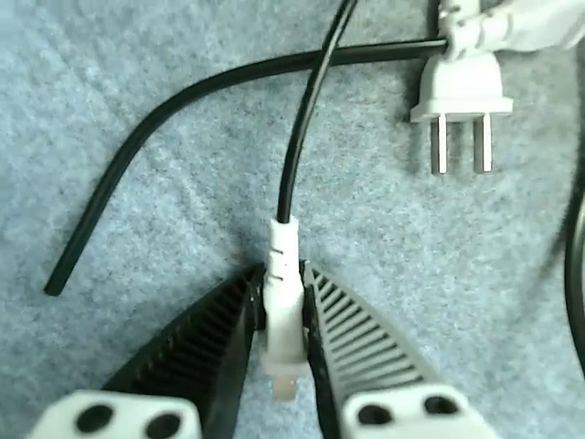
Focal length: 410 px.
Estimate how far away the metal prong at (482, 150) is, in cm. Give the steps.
Actual size: about 1.6 cm
Edge pixels: (482, 116), (483, 172)
Size in pixels = sqrt((483 - 482)^2 + (172 - 116)^2) = 56 px
Distance = focal length * actual size / size in pixels = 410 * 1.6 / 56 = 11.7 cm
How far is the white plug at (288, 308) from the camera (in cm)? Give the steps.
Actual size: about 1.0 cm
Edge pixels: (265, 309), (302, 308)
Size in pixels = sqrt((302 - 265)^2 + (309 - 308)^2) = 37 px
Distance = focal length * actual size / size in pixels = 410 * 1.0 / 37 = 11.1 cm
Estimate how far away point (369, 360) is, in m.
0.089
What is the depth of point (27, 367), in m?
0.123
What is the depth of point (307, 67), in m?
0.111
